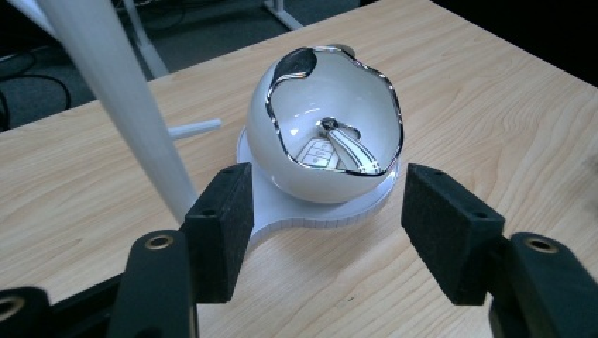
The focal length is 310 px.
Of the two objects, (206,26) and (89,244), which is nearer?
(89,244)

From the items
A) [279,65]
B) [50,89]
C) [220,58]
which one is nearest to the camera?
[279,65]

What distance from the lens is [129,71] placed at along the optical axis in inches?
4.66

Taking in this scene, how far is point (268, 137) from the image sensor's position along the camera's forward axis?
0.216m

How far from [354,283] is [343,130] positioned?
13.8 centimetres

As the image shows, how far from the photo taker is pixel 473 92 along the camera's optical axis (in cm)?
40.5

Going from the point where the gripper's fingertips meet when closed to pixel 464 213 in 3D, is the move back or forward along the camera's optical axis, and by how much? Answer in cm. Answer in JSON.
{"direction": "back", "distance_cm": 4.2}

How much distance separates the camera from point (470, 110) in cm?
38.4

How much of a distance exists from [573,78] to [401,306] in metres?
0.432

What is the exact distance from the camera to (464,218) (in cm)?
7.1

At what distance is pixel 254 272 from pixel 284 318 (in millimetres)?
44

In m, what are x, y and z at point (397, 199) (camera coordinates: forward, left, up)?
(0.303, -0.097, -0.030)

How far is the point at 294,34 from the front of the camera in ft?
1.538

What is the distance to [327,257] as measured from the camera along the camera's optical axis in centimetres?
26.6

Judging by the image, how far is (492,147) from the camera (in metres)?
0.348

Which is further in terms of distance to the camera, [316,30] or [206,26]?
[206,26]

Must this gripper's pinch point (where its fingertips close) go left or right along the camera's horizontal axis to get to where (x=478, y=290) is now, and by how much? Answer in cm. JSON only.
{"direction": "right", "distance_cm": 3.4}

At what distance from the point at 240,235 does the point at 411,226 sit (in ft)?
0.176

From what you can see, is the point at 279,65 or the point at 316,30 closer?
the point at 279,65

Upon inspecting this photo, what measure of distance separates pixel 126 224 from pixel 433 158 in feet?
1.037

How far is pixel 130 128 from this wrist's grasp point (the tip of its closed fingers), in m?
0.089

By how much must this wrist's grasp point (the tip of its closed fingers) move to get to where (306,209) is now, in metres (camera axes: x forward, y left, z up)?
(0.162, 0.003, -0.028)

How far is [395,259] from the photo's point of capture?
0.267 m

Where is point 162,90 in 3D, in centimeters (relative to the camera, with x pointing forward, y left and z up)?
(38.2, 17.1, 9.8)

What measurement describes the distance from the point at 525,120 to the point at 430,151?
0.144 metres

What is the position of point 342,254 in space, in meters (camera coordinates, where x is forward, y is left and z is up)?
(0.268, -0.037, -0.074)

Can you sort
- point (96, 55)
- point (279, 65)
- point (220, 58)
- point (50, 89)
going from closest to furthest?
point (96, 55), point (279, 65), point (220, 58), point (50, 89)
